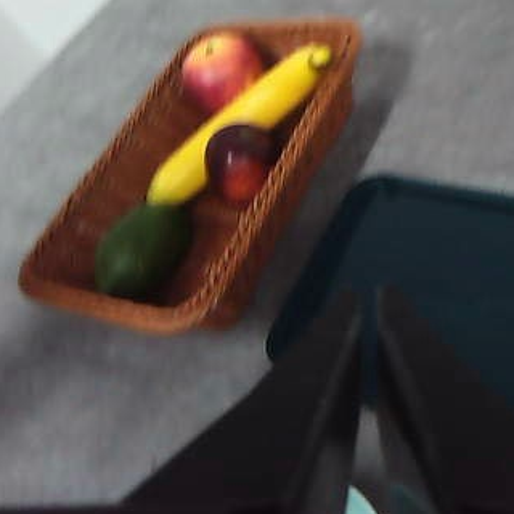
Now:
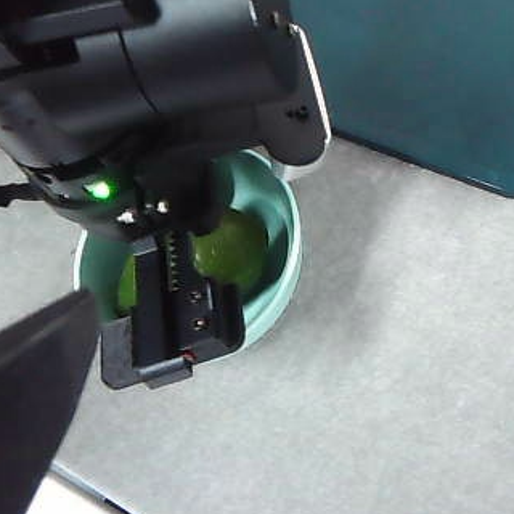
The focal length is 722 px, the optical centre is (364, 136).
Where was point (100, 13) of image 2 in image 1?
moved
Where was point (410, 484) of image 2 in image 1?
out of view
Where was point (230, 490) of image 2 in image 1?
out of view
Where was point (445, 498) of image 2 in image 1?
out of view
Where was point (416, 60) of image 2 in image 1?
out of view
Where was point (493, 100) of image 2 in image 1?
out of view
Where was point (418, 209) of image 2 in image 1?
out of view
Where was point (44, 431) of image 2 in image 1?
on the gripper
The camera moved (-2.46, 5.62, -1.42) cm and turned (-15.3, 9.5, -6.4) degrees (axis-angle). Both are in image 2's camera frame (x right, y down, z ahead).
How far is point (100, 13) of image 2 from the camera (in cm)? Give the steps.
In image 1: it moved, so can't triangulate
Depth ≈ 20.3 cm
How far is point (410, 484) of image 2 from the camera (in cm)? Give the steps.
In image 1: out of view, so can't triangulate
Depth ≈ 35.0 cm
